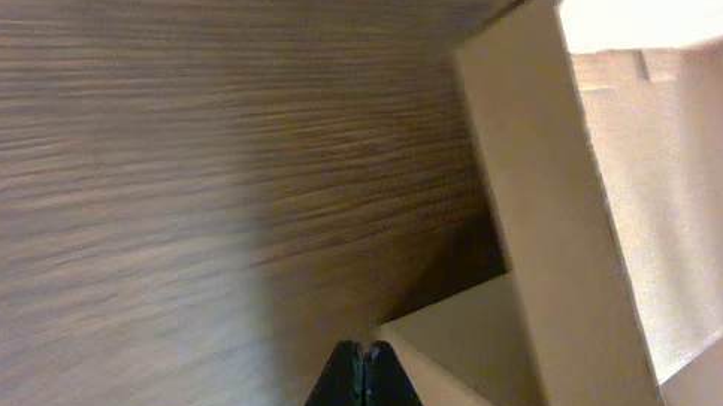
Relative to the camera, pixel (410, 332) sits at a depth of 20.8 cm.
The image puts pixel (26, 300) at a depth of 14.8 cm.
Seen from the camera, pixel (289, 141) lies at a depth of 18.3 cm.
Of the pair pixel (563, 253) and pixel (118, 135), the one farther out is pixel (118, 135).
